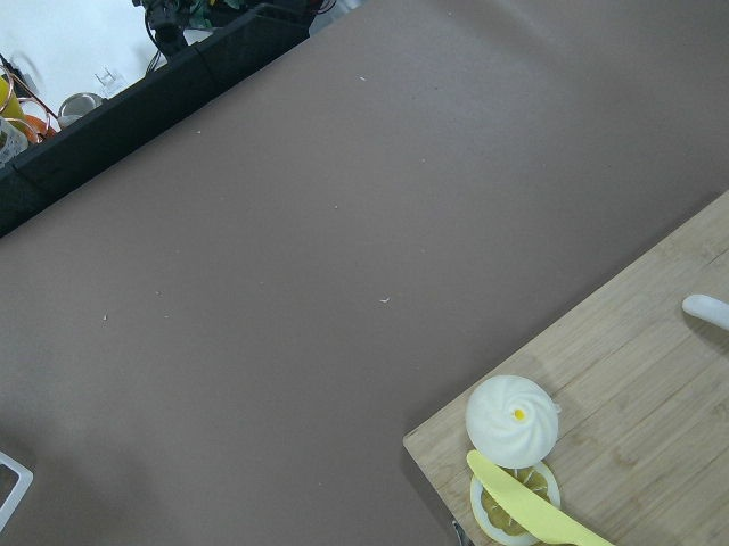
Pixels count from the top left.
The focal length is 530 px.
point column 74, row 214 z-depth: 475 mm
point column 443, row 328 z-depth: 406 mm
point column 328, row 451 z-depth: 383 mm
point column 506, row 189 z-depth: 441 mm
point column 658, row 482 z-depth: 341 mm
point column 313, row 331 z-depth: 415 mm
